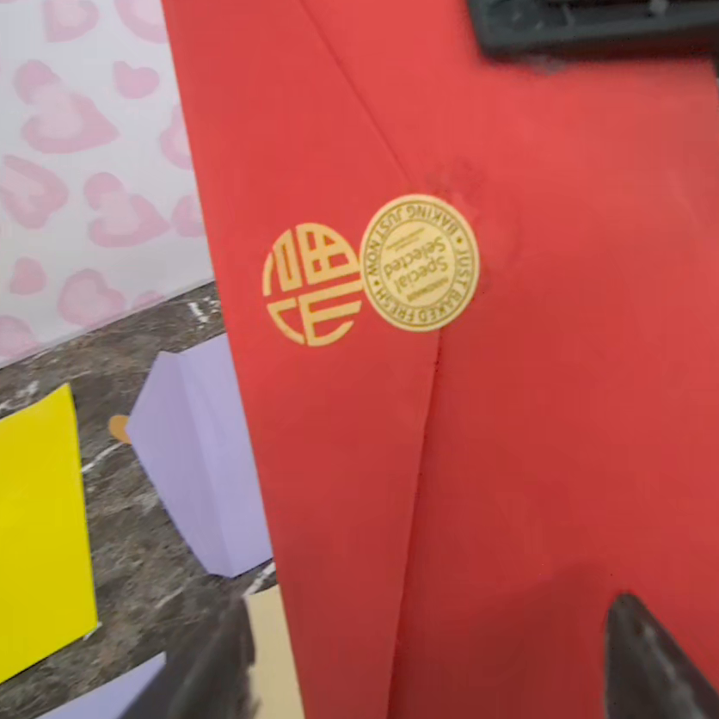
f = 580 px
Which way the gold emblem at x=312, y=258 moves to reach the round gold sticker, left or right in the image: right.
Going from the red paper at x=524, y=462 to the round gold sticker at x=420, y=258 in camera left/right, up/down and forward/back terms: 2 cm left, 4 cm up and 1 cm forward.
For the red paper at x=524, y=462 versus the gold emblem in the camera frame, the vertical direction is down.
